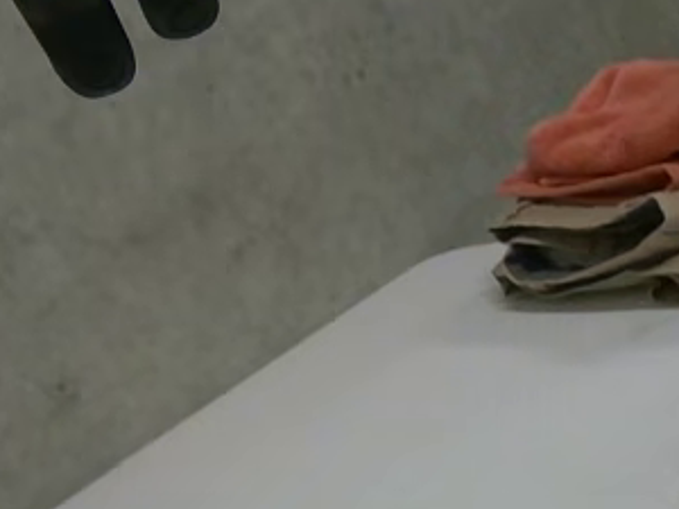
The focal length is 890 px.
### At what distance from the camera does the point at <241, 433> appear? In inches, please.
26.8 in

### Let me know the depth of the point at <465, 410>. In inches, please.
21.6 in

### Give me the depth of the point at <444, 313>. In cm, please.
75.9 cm

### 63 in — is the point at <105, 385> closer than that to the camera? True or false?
true

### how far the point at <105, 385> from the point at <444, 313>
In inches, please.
11.2 in

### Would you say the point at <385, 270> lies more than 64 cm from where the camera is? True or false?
true

